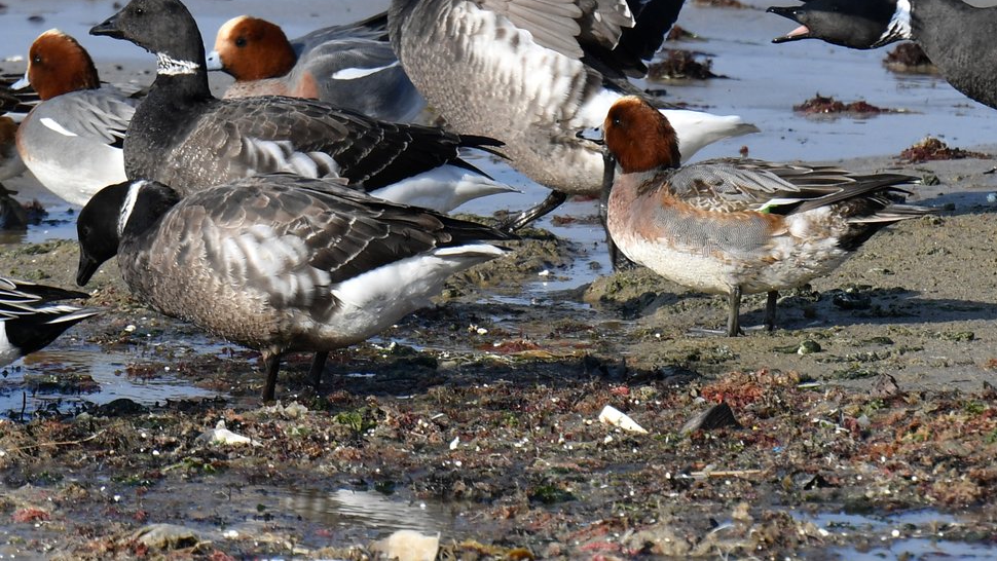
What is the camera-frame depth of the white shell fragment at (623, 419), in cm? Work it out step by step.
Edge pixels: (600, 411), (647, 434)
Actual size parallel to the image plane ≈ 16.0 cm
Size in the image = √((647 - 600)² + (434 - 411)²) = 52 px
Focal length ≈ 3430 px
Depth = focal length · actual size / size in the image = 3430 · 16.0 / 52 = 1055.4 cm
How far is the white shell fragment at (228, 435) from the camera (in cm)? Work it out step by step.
Edge pixels: (217, 423), (252, 444)
Actual size parallel to the image plane ≈ 12.5 cm
Size in the image = √((252 - 217)² + (444 - 423)²) = 41 px
Depth = focal length · actual size / size in the image = 3430 · 12.5 / 41 = 1045.7 cm
